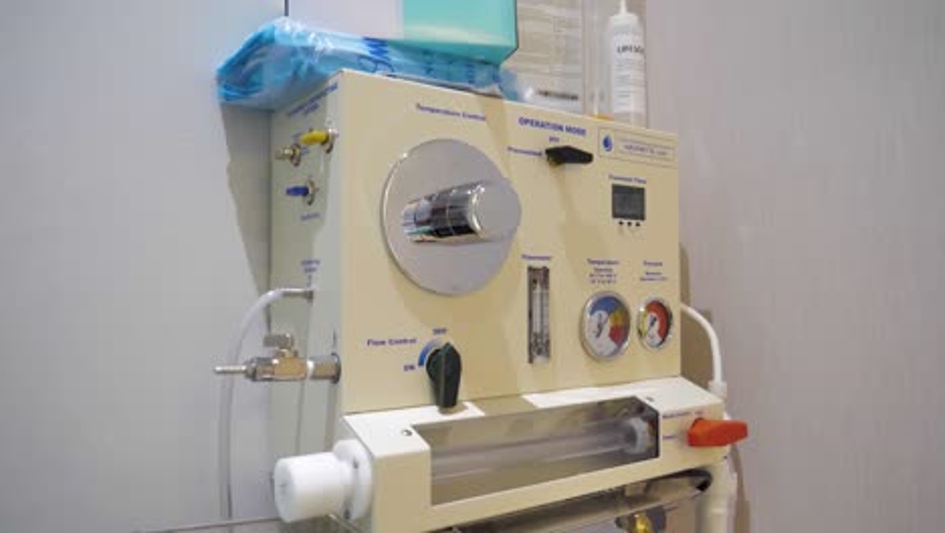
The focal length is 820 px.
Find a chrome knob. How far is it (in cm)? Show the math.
Position in the image: (463, 215)
Opposite edges: (402, 223), (519, 206)
Span in pixels = sqrt((519 - 402)^2 + (223 - 206)^2) = 118 px
True span ≈ 9.0 cm
Distance = focal length * true span / span in pixels = 820 * 9.0 / 118 = 62.5 cm
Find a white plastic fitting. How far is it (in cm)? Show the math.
Position in the image: (324, 483)
Opposite edges: (275, 495), (370, 473)
Span in pixels = sqrt((370 - 275)^2 + (495 - 473)^2) = 98 px
True span ≈ 7.1 cm
Distance = focal length * true span / span in pixels = 820 * 7.1 / 98 = 59.4 cm
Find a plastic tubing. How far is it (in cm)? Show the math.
Position in the image: (229, 392)
Opposite edges: (221, 517), (265, 293)
Span in pixels = sqrt((265 - 221)^2 + (517 - 293)^2) = 228 px
True span ≈ 21.2 cm
Distance = focal length * true span / span in pixels = 820 * 21.2 / 228 = 76.2 cm
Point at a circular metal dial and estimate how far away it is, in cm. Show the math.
Position in the image: (606, 326)
Opposite edges: (604, 360), (606, 293)
Span in pixels = sqrt((606 - 604)^2 + (360 - 293)^2) = 67 px
True span ≈ 6.6 cm
Distance = focal length * true span / span in pixels = 820 * 6.6 / 67 = 80.8 cm
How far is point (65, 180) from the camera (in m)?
0.73
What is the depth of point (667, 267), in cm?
88.3
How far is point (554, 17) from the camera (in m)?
1.01
